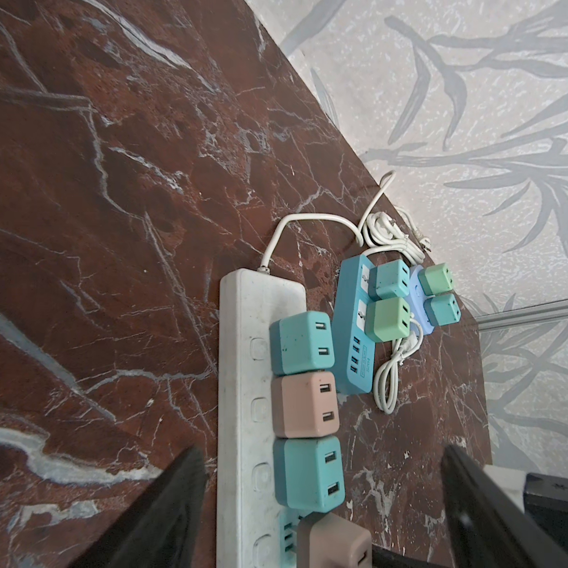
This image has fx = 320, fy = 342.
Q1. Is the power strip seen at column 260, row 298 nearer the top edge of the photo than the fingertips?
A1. Yes.

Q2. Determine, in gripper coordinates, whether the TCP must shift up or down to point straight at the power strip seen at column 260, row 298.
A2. In the gripper's own frame, pointing straight at the power strip seen at column 260, row 298 requires the gripper to move down.

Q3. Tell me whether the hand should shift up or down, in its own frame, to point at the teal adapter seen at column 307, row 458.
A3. In the gripper's frame, the vertical direction toward the teal adapter seen at column 307, row 458 is down.

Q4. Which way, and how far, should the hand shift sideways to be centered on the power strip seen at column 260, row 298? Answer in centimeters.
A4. The left/right displacement of the power strip seen at column 260, row 298 relative to the tool tip is 5.0 centimeters left.

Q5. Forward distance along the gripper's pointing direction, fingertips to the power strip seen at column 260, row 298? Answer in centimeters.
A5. Ignoring sideways offset, the power strip seen at column 260, row 298 is ahead of the fingertips along the gripper's pointing direction by 17.0 centimeters.

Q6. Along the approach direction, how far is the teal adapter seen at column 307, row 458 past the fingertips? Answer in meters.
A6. The fingertips would draw even with the teal adapter seen at column 307, row 458 after a forward move of 0.082 meters.

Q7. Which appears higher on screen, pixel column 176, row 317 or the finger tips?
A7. In the frame, pixel column 176, row 317 appears higher than the finger tips.

